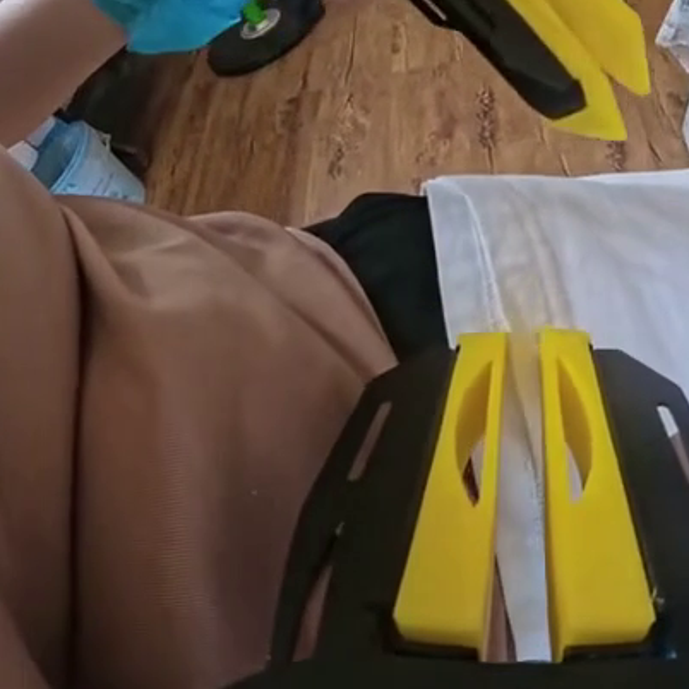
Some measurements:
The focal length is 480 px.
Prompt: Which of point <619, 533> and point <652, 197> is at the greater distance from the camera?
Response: Point <652, 197>

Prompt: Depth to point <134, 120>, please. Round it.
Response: 153 centimetres

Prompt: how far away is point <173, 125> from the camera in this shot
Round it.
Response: 141 centimetres

